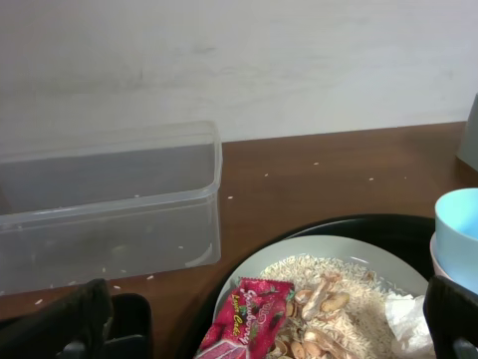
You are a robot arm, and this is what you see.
Input: What forward advance puts the fingertips level with the wrapper? I need it in inches. Digits only.
Output: 3.9
Input: how much left or right till im lined up with the wrapper
I need it in inches. Digits only. Positive means right.
Output: -0.6
Input: up or down in the cam view to aim at the wrapper
Output: down
